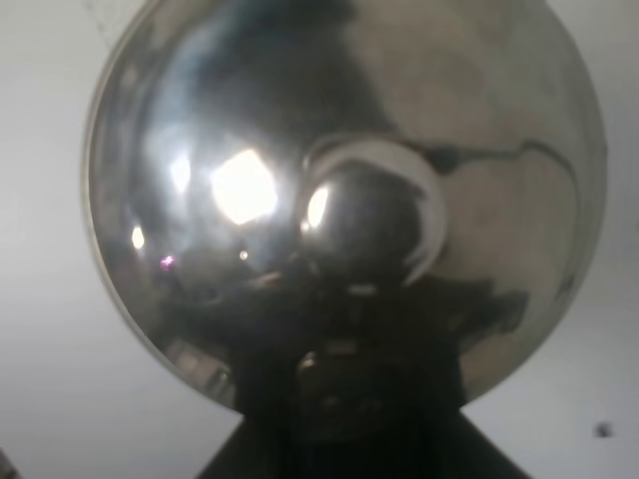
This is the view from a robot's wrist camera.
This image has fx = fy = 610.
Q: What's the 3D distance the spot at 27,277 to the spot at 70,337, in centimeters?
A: around 3.4 cm
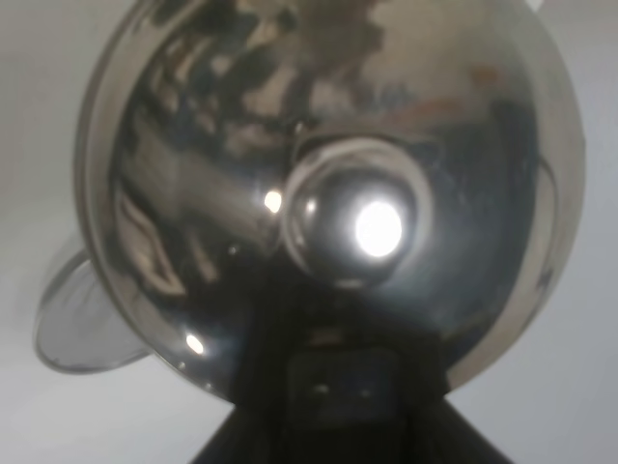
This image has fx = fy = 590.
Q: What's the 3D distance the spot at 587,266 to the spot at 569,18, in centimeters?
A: around 15.2 cm
